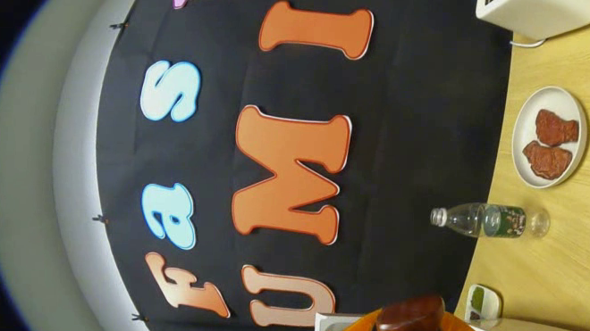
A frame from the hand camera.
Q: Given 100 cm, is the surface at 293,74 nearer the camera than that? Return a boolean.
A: true
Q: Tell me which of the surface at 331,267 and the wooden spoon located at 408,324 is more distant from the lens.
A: the surface at 331,267
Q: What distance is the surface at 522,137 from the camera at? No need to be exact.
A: 47 cm
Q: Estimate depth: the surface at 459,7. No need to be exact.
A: 60 cm
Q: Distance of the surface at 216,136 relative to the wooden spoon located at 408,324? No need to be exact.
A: 79 cm
